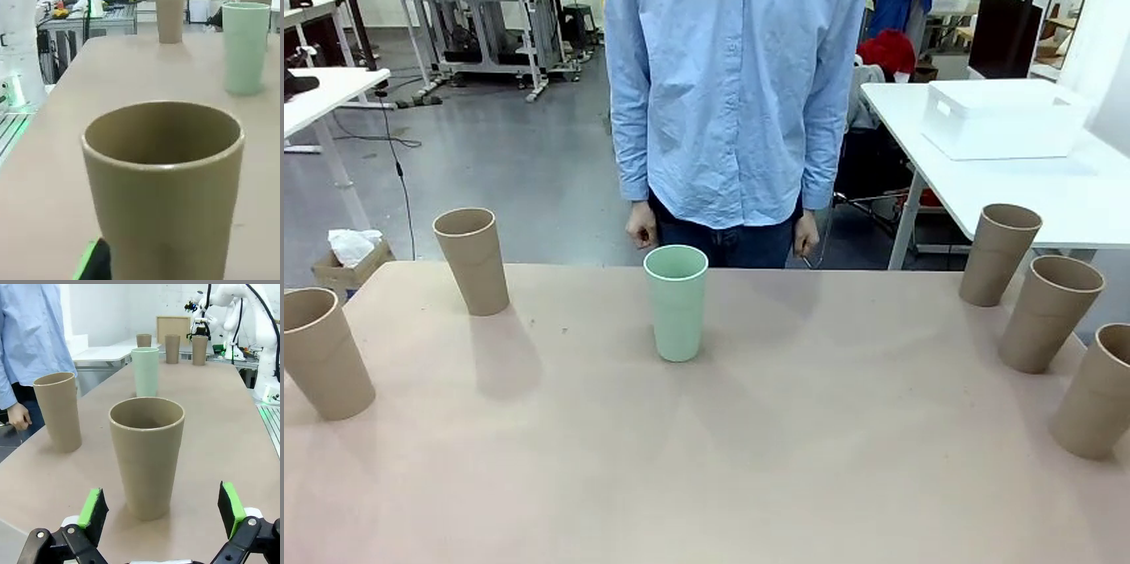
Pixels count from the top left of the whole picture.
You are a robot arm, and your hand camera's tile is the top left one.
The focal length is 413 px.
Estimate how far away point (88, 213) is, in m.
0.414
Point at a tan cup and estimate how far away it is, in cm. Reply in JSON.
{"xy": [160, 224], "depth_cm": 19.2}
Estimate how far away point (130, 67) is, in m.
0.936
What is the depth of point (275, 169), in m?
0.502
